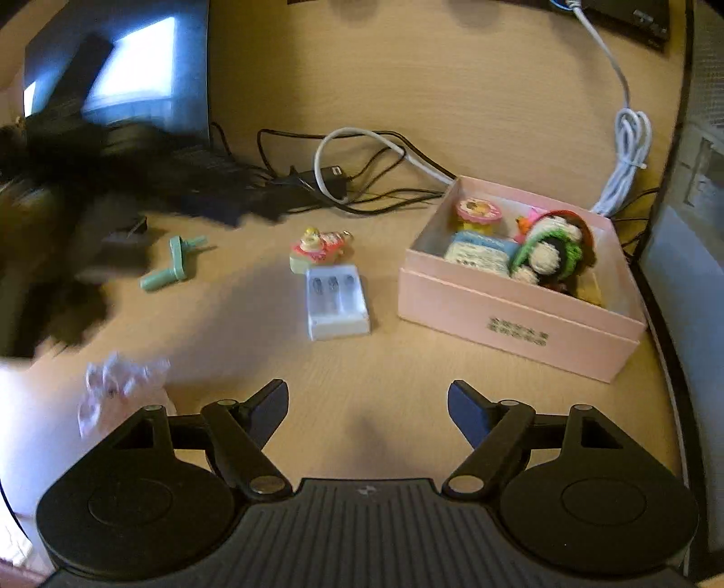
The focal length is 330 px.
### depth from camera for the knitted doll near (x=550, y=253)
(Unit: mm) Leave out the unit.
244

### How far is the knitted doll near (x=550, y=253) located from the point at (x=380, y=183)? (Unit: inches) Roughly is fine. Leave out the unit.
12

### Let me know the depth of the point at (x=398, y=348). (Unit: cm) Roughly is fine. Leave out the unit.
28

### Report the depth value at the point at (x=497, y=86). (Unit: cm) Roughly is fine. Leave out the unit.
32

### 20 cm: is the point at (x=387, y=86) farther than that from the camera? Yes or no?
yes

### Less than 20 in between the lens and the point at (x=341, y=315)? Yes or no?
yes

